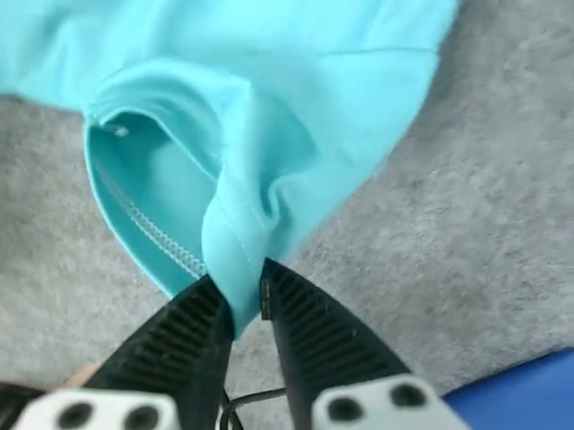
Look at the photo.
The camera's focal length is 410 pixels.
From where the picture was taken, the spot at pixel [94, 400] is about 7.4 centimeters away.
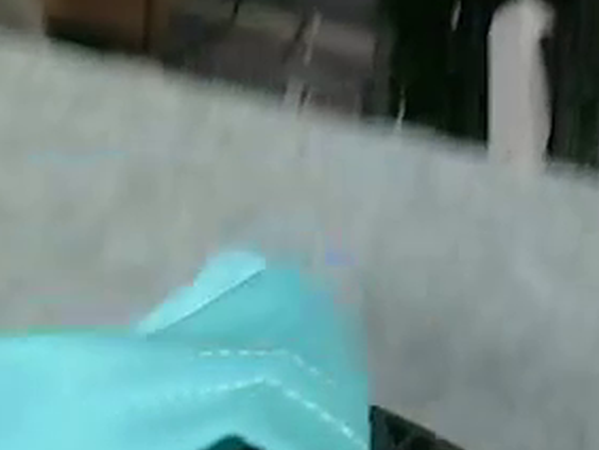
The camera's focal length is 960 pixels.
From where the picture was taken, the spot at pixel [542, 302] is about 39.1 centimeters away.
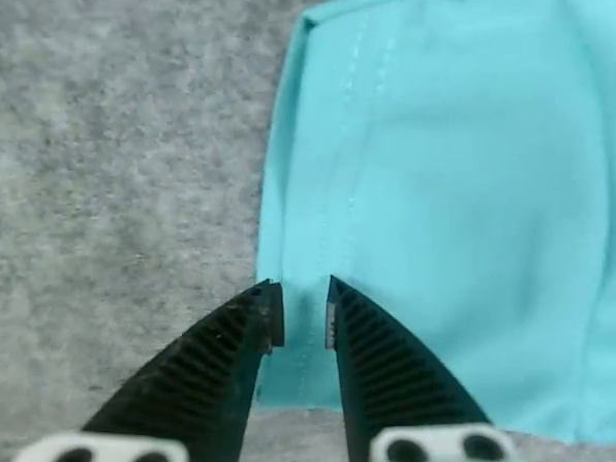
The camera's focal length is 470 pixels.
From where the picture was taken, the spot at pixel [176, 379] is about 9.3 centimeters away.
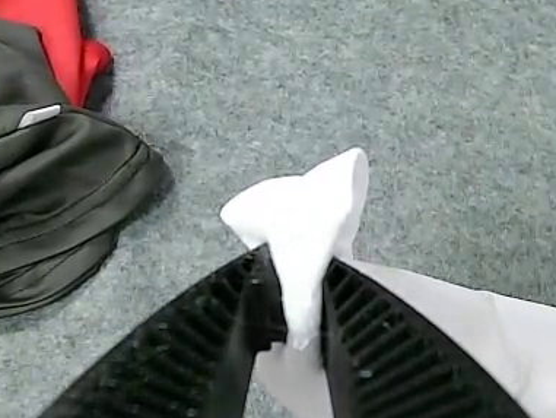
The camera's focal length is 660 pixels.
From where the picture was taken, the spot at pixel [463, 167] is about 34.5 centimeters away.
